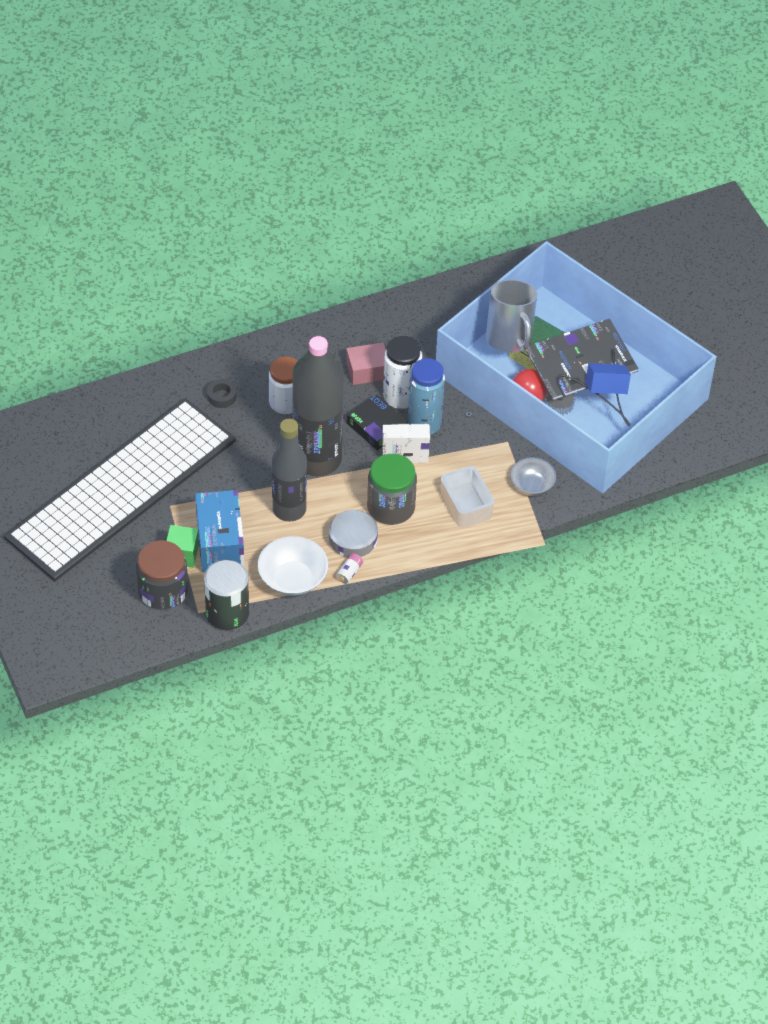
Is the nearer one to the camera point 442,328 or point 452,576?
point 442,328

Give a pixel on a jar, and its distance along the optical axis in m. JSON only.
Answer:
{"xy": [162, 574], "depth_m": 4.466}

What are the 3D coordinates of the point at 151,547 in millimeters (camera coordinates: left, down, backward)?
(393, 60, -4499)

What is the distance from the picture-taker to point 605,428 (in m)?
4.797

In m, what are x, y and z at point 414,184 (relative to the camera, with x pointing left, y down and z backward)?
(-0.071, -0.766, -6.229)

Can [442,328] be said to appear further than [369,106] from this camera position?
No

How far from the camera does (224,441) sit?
4.742 m

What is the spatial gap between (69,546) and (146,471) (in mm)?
207

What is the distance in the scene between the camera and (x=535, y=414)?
4.712 metres

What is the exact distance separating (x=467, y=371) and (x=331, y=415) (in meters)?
0.320

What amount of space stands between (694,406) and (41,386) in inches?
65.44

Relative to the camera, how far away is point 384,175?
6243mm

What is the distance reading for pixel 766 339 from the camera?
4.938m

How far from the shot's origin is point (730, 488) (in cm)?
571.3

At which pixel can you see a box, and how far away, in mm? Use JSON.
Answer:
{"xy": [407, 441], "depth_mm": 4692}

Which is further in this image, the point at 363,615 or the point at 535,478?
the point at 363,615

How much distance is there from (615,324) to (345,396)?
52.0 centimetres

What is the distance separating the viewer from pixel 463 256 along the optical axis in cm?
609.6

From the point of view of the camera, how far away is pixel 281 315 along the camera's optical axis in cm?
597.5
